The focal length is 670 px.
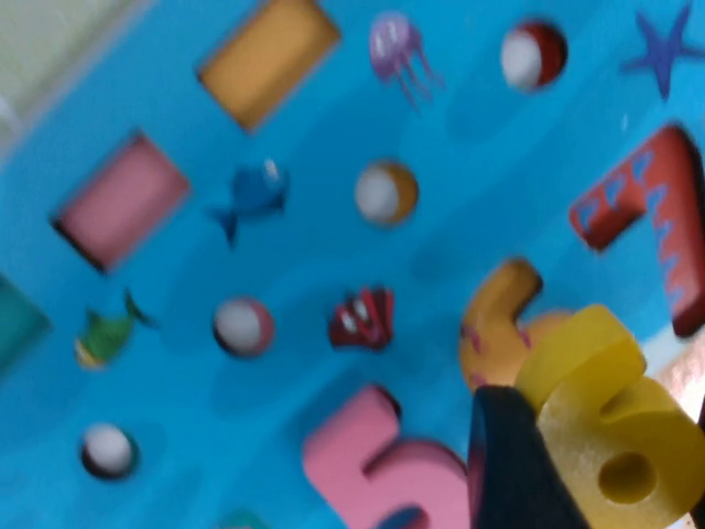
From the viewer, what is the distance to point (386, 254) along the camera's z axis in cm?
14.6

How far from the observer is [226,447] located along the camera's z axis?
152mm

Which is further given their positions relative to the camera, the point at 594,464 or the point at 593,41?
the point at 593,41

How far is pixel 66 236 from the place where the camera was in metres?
0.142

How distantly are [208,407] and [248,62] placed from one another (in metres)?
0.075

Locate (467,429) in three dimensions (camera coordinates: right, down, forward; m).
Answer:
(0.026, 0.036, 0.152)

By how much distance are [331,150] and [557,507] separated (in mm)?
87

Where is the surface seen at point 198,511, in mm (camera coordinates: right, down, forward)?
(-36, 55, 154)

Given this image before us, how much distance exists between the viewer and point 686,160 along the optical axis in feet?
0.471

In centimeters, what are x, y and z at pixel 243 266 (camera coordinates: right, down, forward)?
(-2.4, -0.1, 14.5)

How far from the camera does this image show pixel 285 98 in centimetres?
13.9

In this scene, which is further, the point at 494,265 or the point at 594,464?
the point at 494,265

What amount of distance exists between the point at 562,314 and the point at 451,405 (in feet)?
0.104

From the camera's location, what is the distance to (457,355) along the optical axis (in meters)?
0.150

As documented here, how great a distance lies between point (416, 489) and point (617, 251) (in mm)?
69

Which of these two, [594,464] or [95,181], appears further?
[95,181]

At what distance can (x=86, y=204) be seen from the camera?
0.141m

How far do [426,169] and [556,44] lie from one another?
36 millimetres

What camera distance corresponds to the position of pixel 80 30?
13.7 centimetres

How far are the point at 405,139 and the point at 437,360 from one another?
0.162 feet

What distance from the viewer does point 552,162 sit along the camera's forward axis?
143mm
